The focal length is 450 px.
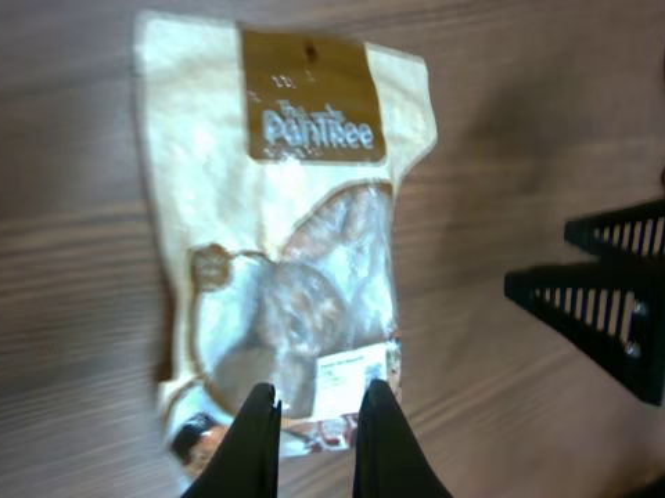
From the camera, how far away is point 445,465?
35.2cm

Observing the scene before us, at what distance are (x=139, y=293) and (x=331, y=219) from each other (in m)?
0.102

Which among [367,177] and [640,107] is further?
[640,107]

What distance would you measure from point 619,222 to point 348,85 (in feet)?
0.582

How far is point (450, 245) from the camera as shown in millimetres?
301

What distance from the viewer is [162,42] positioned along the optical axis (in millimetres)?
193

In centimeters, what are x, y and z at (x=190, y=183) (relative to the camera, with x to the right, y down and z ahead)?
(-6.5, -3.0, 20.0)

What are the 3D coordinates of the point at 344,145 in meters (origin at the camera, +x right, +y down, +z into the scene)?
(0.005, -0.049, 0.216)

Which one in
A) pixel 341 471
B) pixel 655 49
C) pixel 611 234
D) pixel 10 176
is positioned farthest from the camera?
pixel 655 49

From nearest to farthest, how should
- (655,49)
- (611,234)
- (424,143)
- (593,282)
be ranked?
(593,282) → (424,143) → (611,234) → (655,49)

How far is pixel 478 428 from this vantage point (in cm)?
35.9

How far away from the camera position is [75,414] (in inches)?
8.42

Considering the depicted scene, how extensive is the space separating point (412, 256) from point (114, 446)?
202 millimetres

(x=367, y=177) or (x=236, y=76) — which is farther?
(x=367, y=177)

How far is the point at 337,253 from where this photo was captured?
0.228m

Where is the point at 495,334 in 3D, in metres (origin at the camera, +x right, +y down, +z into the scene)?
(0.119, 0.063, 0.342)

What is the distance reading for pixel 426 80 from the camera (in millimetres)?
252

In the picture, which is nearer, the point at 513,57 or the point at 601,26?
the point at 513,57

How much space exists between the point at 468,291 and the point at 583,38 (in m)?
0.184

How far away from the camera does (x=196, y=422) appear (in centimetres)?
21.2

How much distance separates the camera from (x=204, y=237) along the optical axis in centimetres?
20.3

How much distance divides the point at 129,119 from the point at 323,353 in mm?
148

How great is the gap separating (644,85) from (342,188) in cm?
27.6
